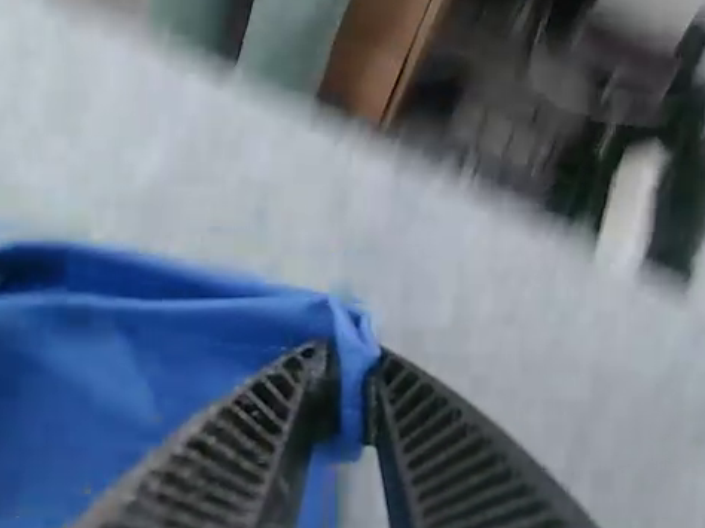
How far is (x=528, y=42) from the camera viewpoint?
4.604ft

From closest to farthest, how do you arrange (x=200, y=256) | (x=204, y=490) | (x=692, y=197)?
(x=204, y=490) → (x=200, y=256) → (x=692, y=197)

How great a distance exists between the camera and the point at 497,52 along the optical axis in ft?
4.515

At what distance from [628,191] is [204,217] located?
0.983 m

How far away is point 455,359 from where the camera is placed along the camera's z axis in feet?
1.097

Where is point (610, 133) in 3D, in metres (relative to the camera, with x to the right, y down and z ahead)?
(0.521, -0.264, 1.333)

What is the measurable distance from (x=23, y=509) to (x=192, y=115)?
20.4 centimetres

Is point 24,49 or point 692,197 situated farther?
point 692,197

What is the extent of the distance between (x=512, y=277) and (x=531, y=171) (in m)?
0.963

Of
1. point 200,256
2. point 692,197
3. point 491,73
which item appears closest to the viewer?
point 200,256

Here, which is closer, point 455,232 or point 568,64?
point 455,232

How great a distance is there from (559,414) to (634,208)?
0.876 meters

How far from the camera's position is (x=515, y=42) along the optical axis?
1.396 meters

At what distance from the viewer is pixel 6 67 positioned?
0.358 m

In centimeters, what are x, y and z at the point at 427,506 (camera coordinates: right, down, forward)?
(1.0, 3.2, 8.9)

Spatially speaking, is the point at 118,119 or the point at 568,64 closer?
the point at 118,119

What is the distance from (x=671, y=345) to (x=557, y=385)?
7.5 cm

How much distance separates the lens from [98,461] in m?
0.252

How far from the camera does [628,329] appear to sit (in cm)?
35.9

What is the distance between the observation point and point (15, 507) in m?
0.253

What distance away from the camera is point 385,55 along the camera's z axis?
120.5 centimetres

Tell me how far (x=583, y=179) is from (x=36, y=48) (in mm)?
1098

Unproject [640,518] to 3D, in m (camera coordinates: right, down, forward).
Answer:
(0.137, 0.121, 0.319)
